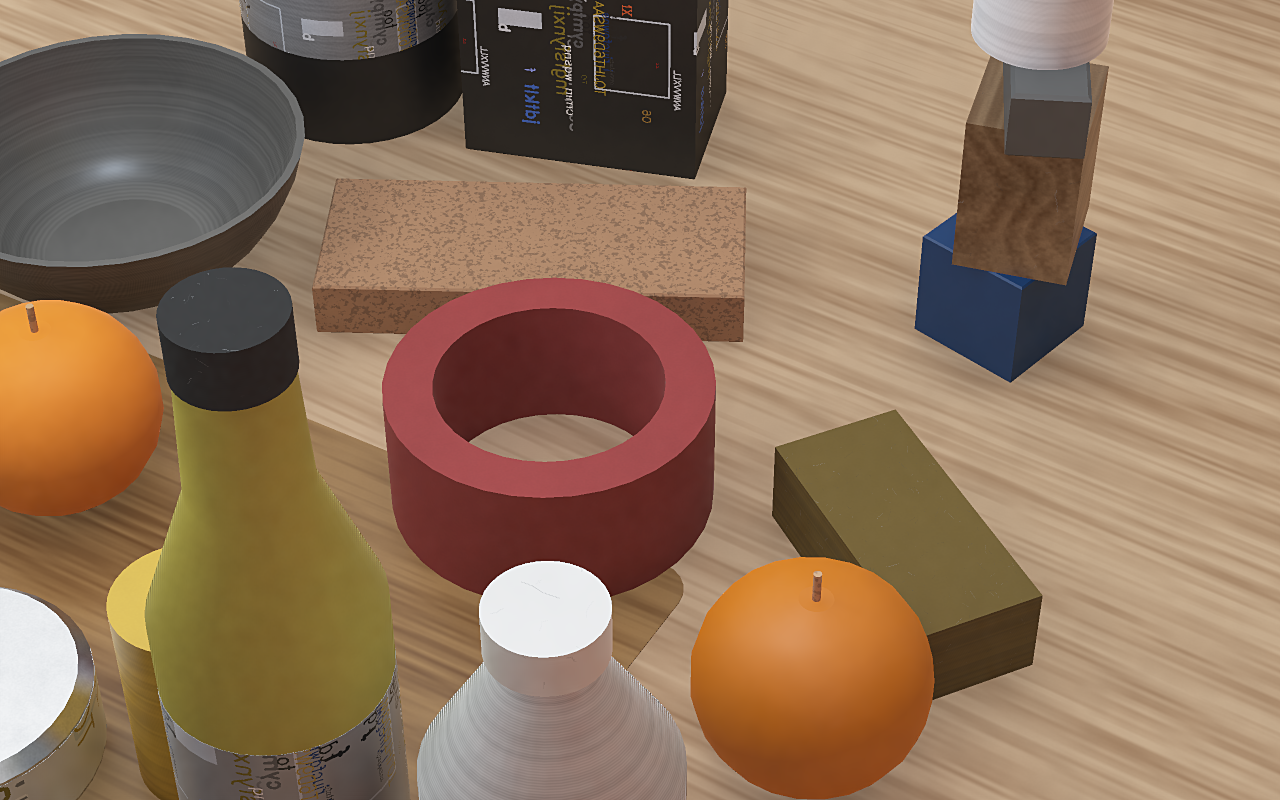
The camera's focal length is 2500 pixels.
- Depth check: which is nearer the camera, the bowl @ (137, 166) or the bottle @ (264, 573)?
A) the bowl
B) the bottle
- B
- Point (813, 648) is it farther from camera than point (941, 301)?
A) No
B) Yes
- A
- What's the camera depth reading for point (93, 213)?
A) 95.6 centimetres
B) 391.8 centimetres
C) 193.5 centimetres
D) 793.3 centimetres
- A
- Depth estimate for the box @ (523, 236), please.
A) 130.6 centimetres
B) 91.6 centimetres
C) 265.8 centimetres
D) 186.3 centimetres
- B
- Distance of the bottle @ (264, 573) relative to the box @ (523, 236)?
A) 11.3 centimetres
B) 19.9 centimetres
C) 35.0 centimetres
- C
- How far apart are the bowl @ (137, 166) and point (1048, 687) in real space, point to point?
A) 59.3 centimetres
B) 29.0 centimetres
C) 41.5 centimetres
- C
- How far is point (729, 409) from me, looking through this camera?
A) 87.7 centimetres
B) 54.8 centimetres
C) 34.2 centimetres
- A
- Which is nearer to the camera, would you say: point (1048, 687) or point (890, 336)?
A) point (890, 336)
B) point (1048, 687)
- B
